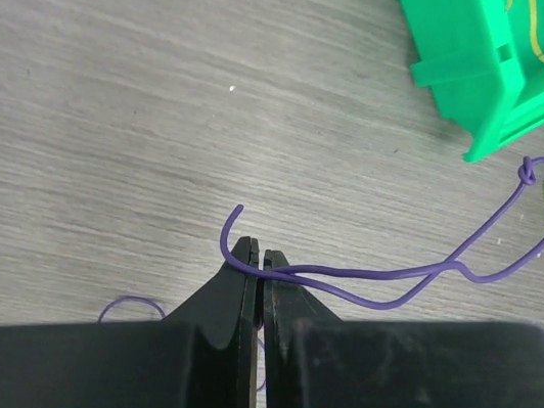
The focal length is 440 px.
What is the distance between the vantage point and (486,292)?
11.88 inches

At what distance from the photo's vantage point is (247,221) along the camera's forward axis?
261 millimetres

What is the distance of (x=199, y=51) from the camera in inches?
9.56

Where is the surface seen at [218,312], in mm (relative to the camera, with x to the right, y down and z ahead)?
(-11, 22, 88)

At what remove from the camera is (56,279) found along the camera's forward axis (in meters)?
0.243

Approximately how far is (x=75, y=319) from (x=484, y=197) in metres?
0.264

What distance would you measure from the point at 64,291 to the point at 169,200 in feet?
0.253

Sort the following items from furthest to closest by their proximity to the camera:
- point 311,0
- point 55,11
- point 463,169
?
point 463,169 → point 311,0 → point 55,11

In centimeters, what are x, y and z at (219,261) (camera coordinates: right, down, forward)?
(-3.1, 3.4, 26.1)

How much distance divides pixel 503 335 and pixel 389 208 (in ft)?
0.822

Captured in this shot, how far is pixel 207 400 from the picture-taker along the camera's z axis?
0.045m

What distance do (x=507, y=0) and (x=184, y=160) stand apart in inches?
8.40

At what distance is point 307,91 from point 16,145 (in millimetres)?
161

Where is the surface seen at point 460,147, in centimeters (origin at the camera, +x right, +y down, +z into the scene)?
(12.1, -3.6, 28.3)

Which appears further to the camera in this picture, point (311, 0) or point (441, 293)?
point (441, 293)

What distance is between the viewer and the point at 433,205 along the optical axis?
28.4 cm

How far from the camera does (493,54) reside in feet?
0.643

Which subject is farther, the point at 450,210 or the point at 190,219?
the point at 450,210

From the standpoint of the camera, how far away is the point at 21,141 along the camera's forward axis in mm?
231

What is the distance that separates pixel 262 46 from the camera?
0.249 metres

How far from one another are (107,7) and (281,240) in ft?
0.524

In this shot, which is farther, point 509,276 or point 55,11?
point 509,276

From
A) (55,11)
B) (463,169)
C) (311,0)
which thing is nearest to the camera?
(55,11)
